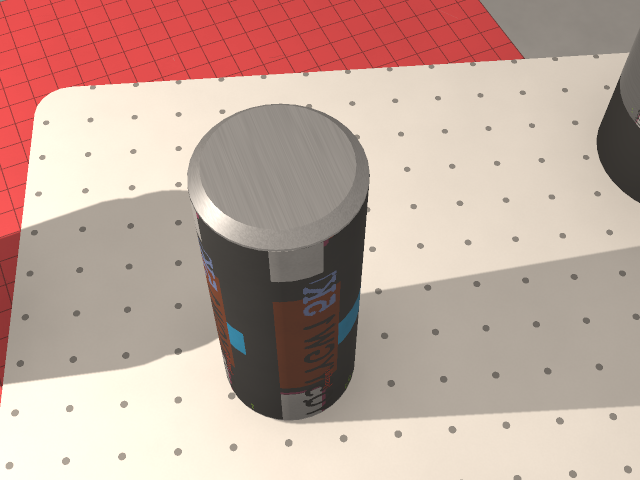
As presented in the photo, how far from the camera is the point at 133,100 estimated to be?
445 mm

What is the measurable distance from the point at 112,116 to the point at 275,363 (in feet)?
0.625

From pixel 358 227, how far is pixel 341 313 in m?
0.043

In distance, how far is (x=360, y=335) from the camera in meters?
0.374

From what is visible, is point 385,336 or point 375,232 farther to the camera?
point 375,232

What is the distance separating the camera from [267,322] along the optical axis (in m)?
0.280

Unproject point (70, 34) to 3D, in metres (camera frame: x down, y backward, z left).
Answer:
(-0.109, -0.472, 0.133)

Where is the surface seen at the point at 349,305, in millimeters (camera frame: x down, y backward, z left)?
(22, -294, -10)

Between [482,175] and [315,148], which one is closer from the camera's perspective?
[315,148]

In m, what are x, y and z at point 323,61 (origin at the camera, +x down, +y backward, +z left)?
(-0.093, -0.461, -0.002)

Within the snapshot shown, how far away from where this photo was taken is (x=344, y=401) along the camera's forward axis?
35.8 cm

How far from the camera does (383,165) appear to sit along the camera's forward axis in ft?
1.387

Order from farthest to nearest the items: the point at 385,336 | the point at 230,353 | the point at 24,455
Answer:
1. the point at 385,336
2. the point at 24,455
3. the point at 230,353

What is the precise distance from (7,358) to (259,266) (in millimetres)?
167

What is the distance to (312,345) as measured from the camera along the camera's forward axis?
297 millimetres

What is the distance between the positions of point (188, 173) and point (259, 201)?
0.025 metres

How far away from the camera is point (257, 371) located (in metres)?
0.315

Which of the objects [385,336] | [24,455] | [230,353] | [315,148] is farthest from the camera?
[385,336]

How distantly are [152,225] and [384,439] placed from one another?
0.143 m

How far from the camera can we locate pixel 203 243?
26.4 centimetres

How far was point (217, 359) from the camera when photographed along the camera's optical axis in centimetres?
36.8

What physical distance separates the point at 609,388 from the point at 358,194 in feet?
0.558

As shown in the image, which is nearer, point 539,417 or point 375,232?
point 539,417
